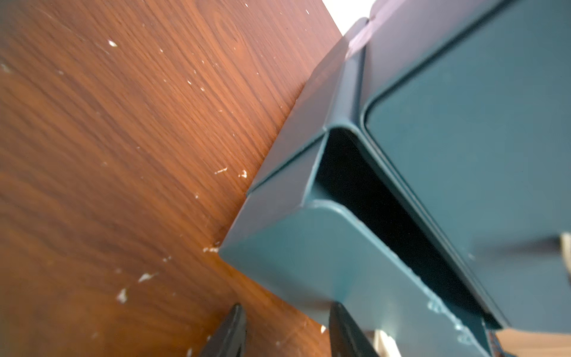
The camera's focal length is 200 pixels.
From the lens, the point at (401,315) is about 8.7 cm away.
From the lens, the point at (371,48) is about 9.8 cm away.
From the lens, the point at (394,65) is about 6.4 cm away.
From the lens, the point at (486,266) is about 9.3 cm away.
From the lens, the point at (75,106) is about 8.4 cm away.
